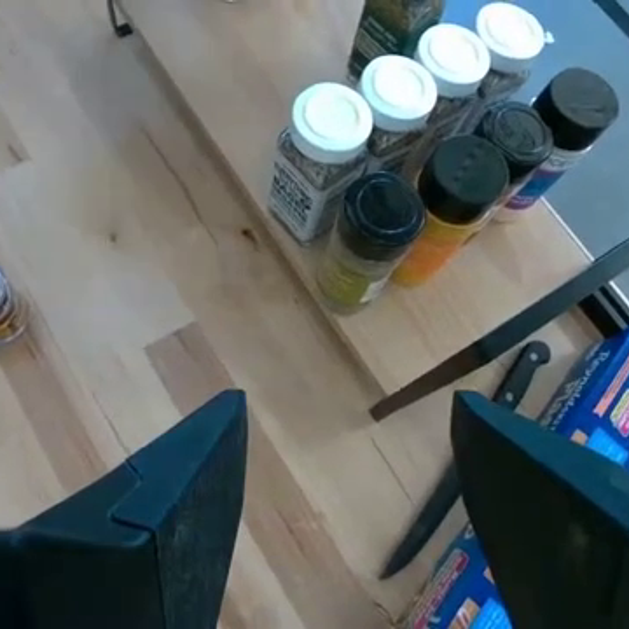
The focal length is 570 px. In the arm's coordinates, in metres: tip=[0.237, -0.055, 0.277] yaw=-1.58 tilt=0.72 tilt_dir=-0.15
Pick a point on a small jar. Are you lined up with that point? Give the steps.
Small jar: at (320, 142)
Where the gripper would land if lowered vertically: (262, 491)
Offset right in the picture ≈ 0.017 m
Offset up in the picture ≈ 0.169 m
Picture right, in the arm's axes = (cos(yaw), sin(yaw)) = (cos(-1.58), sin(-1.58)) = (-0.009, -1.000)
Picture up, in the arm's axes = (-sin(yaw), cos(yaw)) = (1.000, -0.009)
Move = offset right · picture right + offset up · picture up = 0.017 · (-0.009, -1.000) + 0.169 · (1.000, -0.009) = (0.169, -0.019) m
New position = tip + move = (0.237, -0.055) + (0.169, -0.019) = (0.406, -0.074) m
Length of the move = √(0.169² + (-0.019)²) = 0.170 m
Lined up (within 0.02 m)? 0.170 ≥ 0.02, so no
